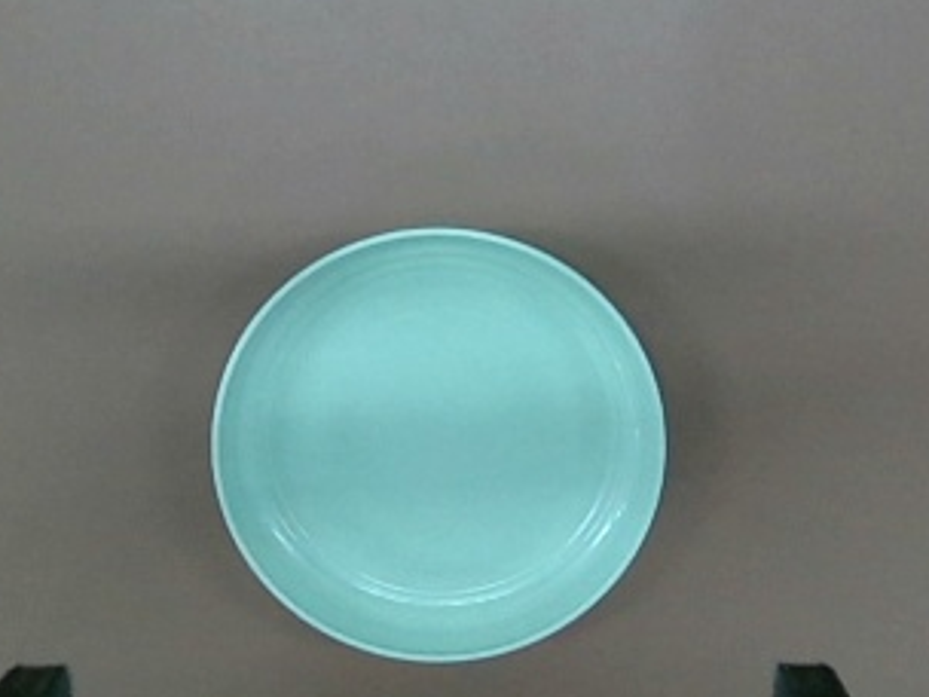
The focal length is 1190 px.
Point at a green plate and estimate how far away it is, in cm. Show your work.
Pixel: (441, 444)
Opposite edges: (212, 446), (664, 446)
Size in the image = 664 - 212 = 452 px
Actual size ≈ 19.7 cm
Distance = focal length · actual size / size in the image = 1190 · 19.7 / 452 = 51.9 cm
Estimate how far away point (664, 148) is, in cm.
52.2
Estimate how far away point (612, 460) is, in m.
0.534
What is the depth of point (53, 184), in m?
0.516
